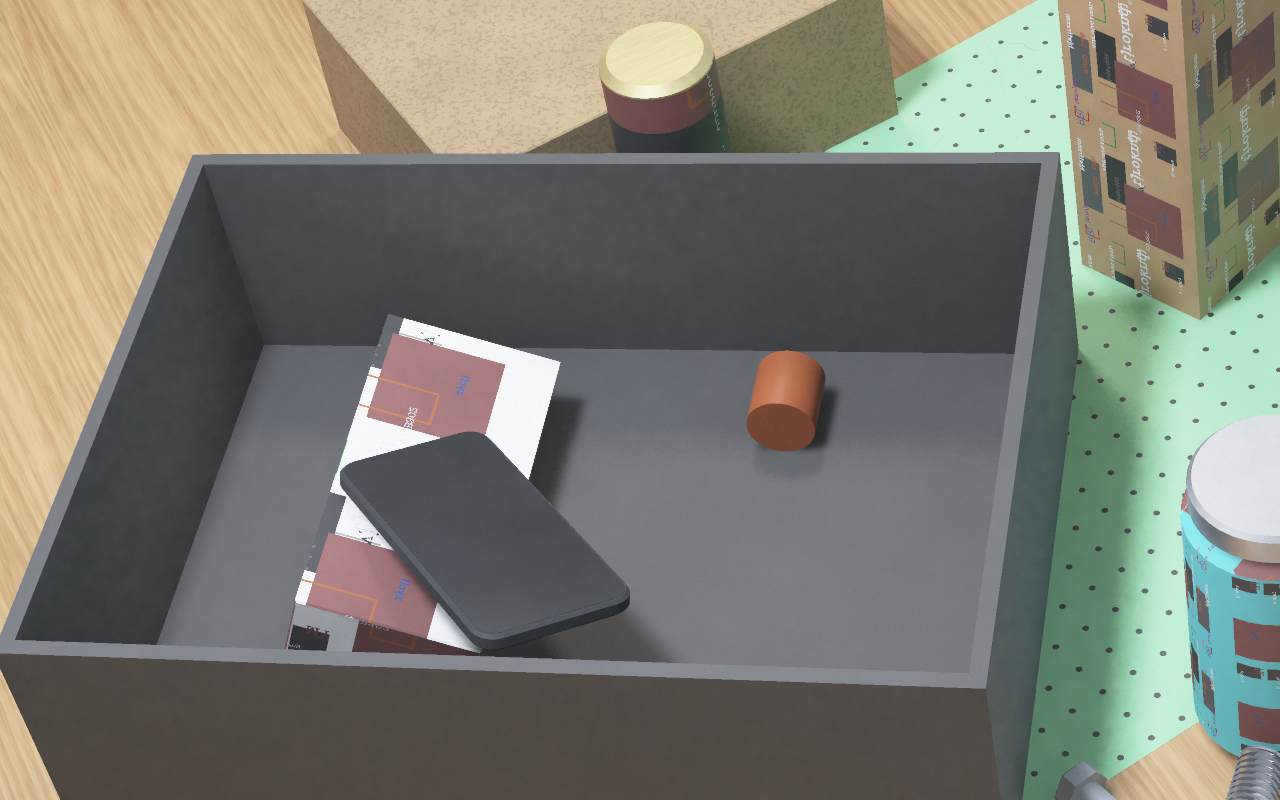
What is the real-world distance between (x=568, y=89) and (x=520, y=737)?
1.268 ft

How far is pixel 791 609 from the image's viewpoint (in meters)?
1.441

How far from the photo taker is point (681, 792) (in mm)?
1322

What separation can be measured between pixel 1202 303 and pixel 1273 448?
0.827ft

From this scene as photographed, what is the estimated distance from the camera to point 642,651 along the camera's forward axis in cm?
143.8

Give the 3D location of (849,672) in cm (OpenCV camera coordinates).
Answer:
(7.9, 10.3, 125.8)

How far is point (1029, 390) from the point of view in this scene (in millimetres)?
1355

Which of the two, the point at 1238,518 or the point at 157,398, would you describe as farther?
the point at 157,398

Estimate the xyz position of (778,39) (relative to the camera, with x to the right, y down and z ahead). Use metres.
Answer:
(0.066, -0.172, 1.592)

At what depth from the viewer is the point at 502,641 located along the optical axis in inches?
52.85

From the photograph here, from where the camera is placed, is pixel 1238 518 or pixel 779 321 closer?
pixel 1238 518

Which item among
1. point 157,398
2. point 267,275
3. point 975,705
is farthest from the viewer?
point 267,275

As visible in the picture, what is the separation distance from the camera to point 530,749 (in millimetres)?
1319

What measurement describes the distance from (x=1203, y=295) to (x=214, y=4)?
598 mm

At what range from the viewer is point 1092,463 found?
4.843 feet

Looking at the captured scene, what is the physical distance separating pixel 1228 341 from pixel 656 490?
10.59 inches

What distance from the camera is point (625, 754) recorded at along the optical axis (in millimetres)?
1311
